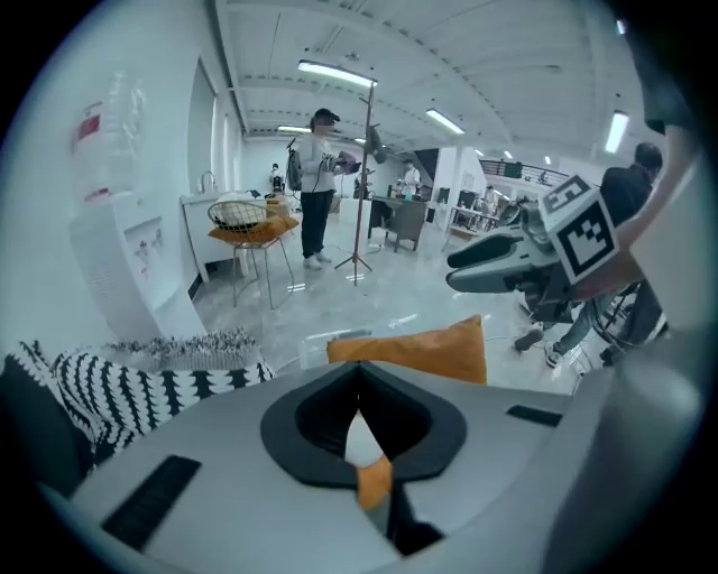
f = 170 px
Depth to the point at (450, 322), please.

4.2 feet

Determine the distance from the point at (505, 297) to the point at (435, 197).

13.8 feet

quick q: the point at (272, 240) farther from cam than the point at (505, 297)?

no

Measure how much further back the point at (435, 197) is relative to the point at (439, 292).

10.1 feet

i need the depth for the point at (386, 168)

16.5 feet

distance camera the point at (386, 212)

9.6 feet

How long would a straight line from the point at (272, 240) to the point at (450, 322) be?

4.8 feet

